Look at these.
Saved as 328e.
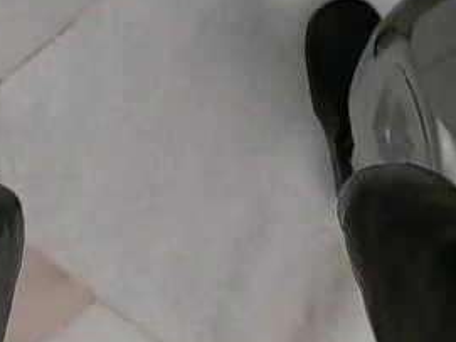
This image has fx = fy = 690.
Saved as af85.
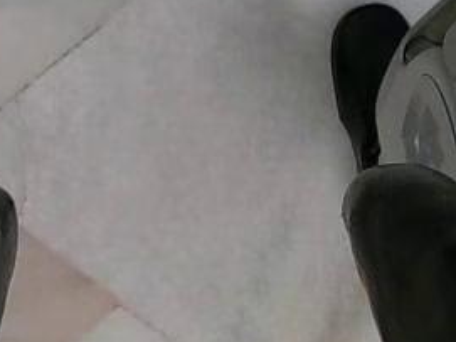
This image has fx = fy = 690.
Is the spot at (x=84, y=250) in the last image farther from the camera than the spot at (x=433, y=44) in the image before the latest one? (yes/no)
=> yes
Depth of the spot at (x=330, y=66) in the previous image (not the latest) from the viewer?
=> 58.4 centimeters
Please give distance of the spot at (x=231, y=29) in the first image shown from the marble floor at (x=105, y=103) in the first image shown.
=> 13.1 centimeters
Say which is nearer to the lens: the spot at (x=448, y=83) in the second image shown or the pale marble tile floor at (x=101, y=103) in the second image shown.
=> the spot at (x=448, y=83) in the second image shown
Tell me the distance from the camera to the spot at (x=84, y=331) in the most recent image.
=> 68.0 centimeters
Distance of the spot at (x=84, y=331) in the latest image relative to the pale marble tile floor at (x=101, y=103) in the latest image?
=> 23.1 centimeters
